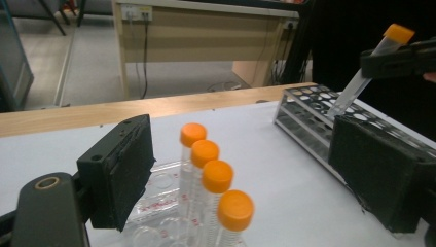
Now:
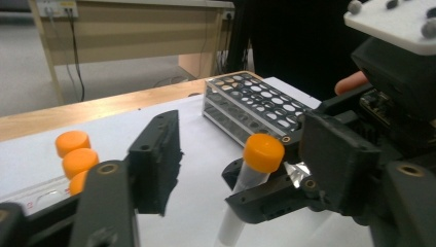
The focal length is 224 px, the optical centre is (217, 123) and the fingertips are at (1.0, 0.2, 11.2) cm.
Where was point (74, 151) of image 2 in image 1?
[199, 141]
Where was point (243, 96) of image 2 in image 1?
[323, 108]
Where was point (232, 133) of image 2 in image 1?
[304, 142]
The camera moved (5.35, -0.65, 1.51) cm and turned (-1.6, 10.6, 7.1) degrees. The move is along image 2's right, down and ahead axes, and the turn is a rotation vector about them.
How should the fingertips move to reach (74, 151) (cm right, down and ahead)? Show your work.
In image 1: (199, 141)
Lens distortion: small
Corrected for the turn = (199, 141) rotated by (1.6, -10.6, -7.1) degrees = (158, 140)
Shift in x = 158 - 74 = 84 px
Pixels from centre = 158 - 217 = -59 px
Depth = (focal length × move right - pixels from centre × move ahead) / shift = (224 × 5.35 - (-59) × 1.51) / 84 = (1198.4 - (-89.09)) / 84 = 1287.49 / 84 = 15.3 cm
Right of the camera = (x - centre x) × depth / focal length = (74 - 217) × 15.3 / 224 = -9.8 cm
Down from the camera = (y - centre y) × depth / focal length = (151 - 123) × 15.3 / 224 = 1.9 cm
Offset = (right, down, depth) - fingertips = (-9.8, 1.9, 15.3) - (1.0, 0.2, 11.2) = (-10.8, 1.7, 4.1) cm
Would the fingertips close on that exact spot? no
